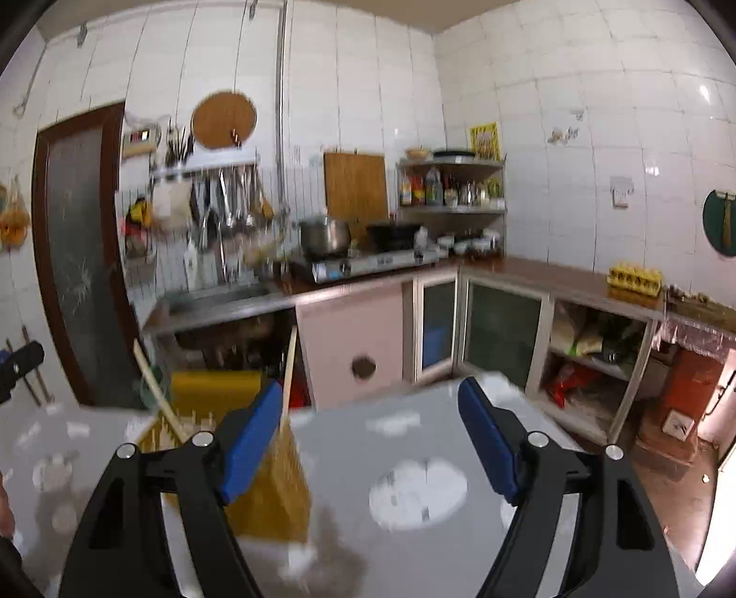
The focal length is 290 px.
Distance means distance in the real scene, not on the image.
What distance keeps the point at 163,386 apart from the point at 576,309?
77.90 inches

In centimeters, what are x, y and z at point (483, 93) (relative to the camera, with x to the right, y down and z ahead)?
(83.3, -148.8, 159.5)

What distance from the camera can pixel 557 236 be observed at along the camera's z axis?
1.477 meters

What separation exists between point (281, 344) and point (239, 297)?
15.91 inches

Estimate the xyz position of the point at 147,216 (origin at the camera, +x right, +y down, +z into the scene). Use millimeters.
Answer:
(-1012, -381, 1014)

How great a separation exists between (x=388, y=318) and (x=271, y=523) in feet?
4.057

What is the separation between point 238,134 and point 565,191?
1.877m

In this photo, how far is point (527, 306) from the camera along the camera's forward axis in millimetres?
1199

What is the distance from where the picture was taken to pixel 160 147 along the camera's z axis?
1.045 meters

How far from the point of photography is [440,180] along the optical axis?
1784 mm

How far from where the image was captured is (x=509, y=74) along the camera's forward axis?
136.6 centimetres

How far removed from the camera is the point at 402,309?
4.747ft

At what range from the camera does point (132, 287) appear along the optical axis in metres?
1.154

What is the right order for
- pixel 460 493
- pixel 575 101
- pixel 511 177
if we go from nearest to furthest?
pixel 460 493, pixel 575 101, pixel 511 177

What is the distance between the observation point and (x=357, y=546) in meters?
0.210

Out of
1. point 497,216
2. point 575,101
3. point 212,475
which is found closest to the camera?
point 212,475

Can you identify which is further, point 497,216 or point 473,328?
point 497,216

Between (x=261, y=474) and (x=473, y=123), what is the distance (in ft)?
7.537

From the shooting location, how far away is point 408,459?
1.070ft

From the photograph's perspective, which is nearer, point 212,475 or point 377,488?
point 212,475

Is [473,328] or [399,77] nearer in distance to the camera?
[473,328]

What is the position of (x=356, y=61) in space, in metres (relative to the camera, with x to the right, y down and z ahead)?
(-0.082, -1.621, 1.490)

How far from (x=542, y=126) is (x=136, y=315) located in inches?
102.40
